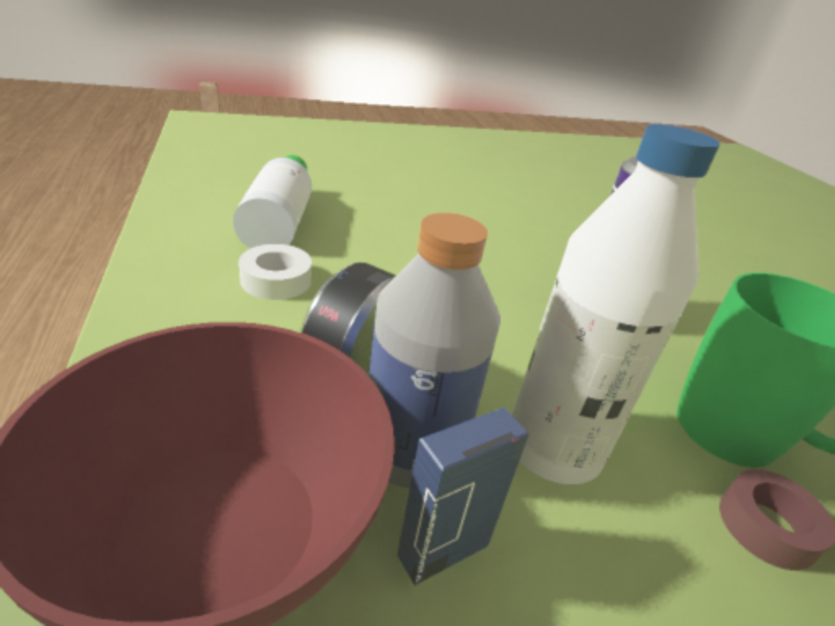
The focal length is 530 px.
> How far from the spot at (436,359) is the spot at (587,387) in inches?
3.3 inches
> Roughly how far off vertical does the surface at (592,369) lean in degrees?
0 degrees
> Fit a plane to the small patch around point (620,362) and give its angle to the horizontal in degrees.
90 degrees
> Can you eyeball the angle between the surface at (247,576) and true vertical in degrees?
90 degrees
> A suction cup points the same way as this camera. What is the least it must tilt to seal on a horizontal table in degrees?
55 degrees
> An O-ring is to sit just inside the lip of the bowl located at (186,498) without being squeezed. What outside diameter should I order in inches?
5.8 inches
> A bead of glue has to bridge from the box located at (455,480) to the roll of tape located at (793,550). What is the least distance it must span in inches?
5.6 inches
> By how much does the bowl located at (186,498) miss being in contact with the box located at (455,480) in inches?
0.4 inches
